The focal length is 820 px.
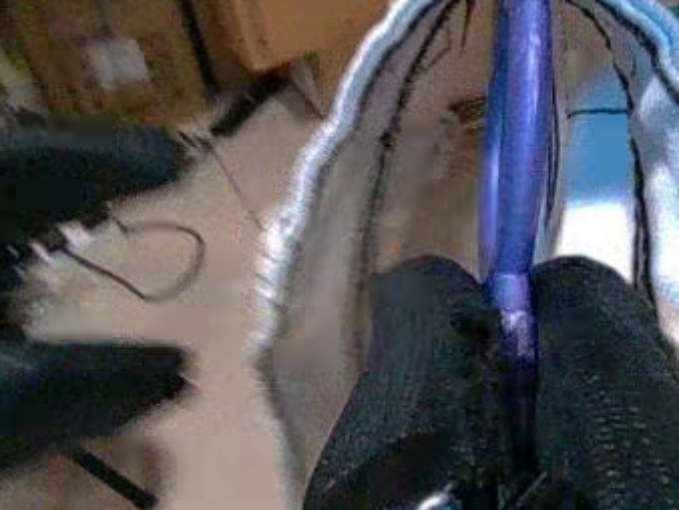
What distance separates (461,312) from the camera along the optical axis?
83 mm

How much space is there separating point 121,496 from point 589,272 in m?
1.01

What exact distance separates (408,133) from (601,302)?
0.218 ft

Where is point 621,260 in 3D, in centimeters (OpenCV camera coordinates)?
(4.1, 0.1, 11.2)

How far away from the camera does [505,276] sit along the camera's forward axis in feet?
0.30

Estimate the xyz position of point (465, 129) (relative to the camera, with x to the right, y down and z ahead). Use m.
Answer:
(0.023, -0.023, 0.143)

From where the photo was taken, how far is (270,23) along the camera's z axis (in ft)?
4.19

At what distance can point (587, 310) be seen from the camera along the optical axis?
80 mm

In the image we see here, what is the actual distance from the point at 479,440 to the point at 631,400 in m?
0.01

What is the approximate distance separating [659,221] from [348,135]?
0.176 ft

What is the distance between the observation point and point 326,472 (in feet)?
0.22

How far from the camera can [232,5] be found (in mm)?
1246

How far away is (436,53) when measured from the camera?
13.0 centimetres

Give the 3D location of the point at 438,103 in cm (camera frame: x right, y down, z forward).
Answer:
(1.7, -2.7, 13.9)

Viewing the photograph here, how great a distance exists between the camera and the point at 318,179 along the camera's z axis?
5.29 inches

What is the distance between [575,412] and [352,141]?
0.256ft

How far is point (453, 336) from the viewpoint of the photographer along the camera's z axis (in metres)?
0.08
